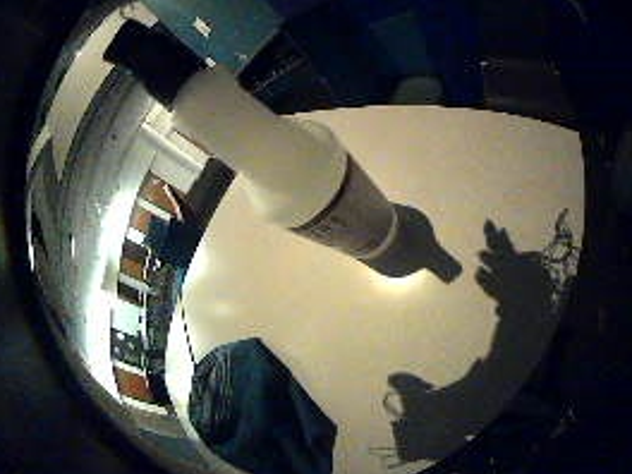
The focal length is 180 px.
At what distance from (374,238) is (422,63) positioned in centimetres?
140.3

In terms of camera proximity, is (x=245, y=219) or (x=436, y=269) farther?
(x=245, y=219)

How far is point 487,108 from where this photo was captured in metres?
0.37

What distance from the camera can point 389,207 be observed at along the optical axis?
171 millimetres

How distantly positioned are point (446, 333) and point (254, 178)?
0.635 ft

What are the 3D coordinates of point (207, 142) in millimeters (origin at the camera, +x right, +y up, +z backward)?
(-56, 43, -76)

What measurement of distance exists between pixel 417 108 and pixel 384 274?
0.864 feet

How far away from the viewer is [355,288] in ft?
0.67

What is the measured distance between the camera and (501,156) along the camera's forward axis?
0.391ft

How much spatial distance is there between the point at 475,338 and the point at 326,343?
15.8 cm

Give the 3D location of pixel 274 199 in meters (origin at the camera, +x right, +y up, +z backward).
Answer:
(-0.024, 0.020, -0.103)

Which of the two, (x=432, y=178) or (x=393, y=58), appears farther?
(x=393, y=58)

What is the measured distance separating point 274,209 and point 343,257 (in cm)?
14.0

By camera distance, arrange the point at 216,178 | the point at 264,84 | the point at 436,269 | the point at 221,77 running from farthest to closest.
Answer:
the point at 216,178
the point at 264,84
the point at 436,269
the point at 221,77

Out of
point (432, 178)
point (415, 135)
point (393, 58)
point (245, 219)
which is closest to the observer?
point (432, 178)

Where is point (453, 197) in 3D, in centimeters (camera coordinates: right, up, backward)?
(14.5, 3.7, -15.4)

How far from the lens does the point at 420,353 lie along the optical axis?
0.14m

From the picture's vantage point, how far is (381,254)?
195mm

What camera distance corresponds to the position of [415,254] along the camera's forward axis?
16.9 cm

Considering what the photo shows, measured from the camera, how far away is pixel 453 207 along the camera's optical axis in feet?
0.50

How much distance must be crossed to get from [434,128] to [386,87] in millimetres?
1231

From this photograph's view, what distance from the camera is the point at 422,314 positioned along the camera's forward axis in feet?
0.49

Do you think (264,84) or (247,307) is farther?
(264,84)
